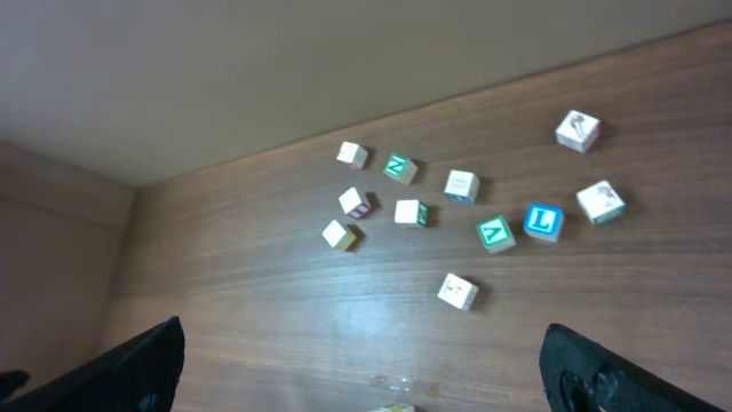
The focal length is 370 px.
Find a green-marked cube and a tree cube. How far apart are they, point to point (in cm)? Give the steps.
Green-marked cube: at (494, 230), depth ≈ 41.3 cm
Tree cube: at (578, 131), depth ≈ 39.7 cm
Gap in the image plane ≈ 13.8 cm
Depth gap = 41.3 − 39.7 = 1.6 cm
Straight-line distance = √(gap in the image plane² + depth gap²) = √(13.8² + 1.6²) = 13.9 cm
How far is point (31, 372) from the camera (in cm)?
74.0
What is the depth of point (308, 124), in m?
0.627
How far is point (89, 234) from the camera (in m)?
0.850
